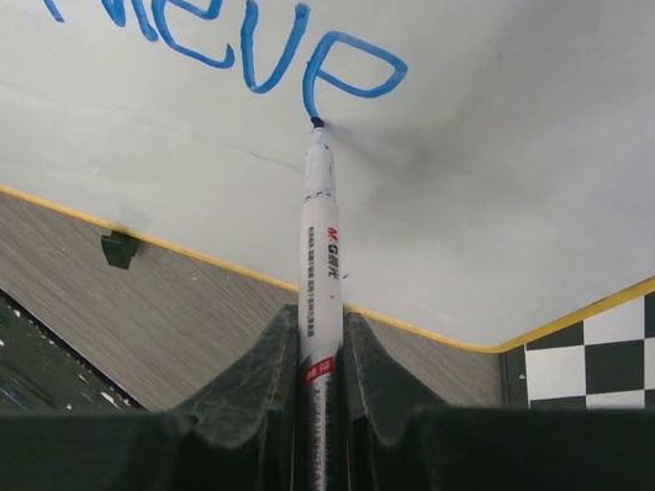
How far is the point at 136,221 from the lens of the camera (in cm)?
31.1

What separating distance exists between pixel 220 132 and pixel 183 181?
5.9 cm

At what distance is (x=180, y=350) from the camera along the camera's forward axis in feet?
1.242

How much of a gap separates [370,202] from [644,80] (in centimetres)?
10.5

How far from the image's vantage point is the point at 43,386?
0.397 metres

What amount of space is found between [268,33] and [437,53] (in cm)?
4.3

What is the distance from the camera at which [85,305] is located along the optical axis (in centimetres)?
37.6

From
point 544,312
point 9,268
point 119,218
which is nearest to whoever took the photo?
point 544,312

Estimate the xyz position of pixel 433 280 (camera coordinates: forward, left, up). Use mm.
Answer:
(252, -50, -17)

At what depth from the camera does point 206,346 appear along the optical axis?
376mm

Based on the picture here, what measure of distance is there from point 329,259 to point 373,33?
54 mm

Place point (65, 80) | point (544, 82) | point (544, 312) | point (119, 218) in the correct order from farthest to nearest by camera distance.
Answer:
point (119, 218)
point (544, 312)
point (65, 80)
point (544, 82)

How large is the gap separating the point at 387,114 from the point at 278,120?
0.127 feet

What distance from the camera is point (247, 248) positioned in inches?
11.59

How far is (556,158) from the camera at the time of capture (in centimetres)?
14.4

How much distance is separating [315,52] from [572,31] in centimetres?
6.1

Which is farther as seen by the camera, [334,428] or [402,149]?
[402,149]

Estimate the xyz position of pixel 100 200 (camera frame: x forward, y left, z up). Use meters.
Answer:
(0.297, 0.126, 0.025)

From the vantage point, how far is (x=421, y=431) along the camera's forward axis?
3.9cm

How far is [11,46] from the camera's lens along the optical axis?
18.1 cm

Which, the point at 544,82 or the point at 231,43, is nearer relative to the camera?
the point at 544,82

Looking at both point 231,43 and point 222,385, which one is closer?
point 222,385

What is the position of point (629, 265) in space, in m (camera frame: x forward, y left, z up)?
(0.183, -0.105, -0.007)
